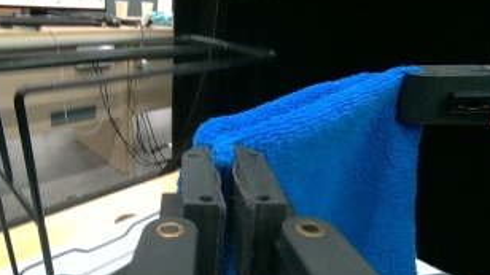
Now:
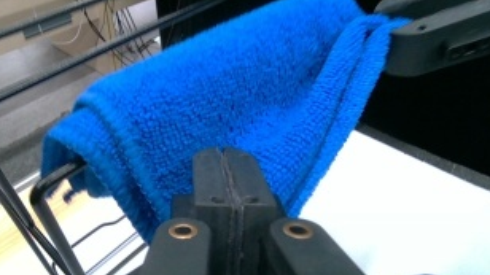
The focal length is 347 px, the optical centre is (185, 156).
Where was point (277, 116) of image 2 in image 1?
moved
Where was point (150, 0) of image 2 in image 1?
[167, 109]
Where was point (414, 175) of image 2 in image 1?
hidden
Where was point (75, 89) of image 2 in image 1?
[87, 177]
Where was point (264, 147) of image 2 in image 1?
moved
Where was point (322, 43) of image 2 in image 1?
moved
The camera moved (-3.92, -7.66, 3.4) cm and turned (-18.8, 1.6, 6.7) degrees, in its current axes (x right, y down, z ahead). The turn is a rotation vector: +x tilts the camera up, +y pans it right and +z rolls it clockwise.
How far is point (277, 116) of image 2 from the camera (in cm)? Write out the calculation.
In image 1: it moved, so can't triangulate
Depth ≈ 13.9 cm
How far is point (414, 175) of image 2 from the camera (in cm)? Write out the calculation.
In image 1: hidden, so can't triangulate
Depth ≈ 45.1 cm
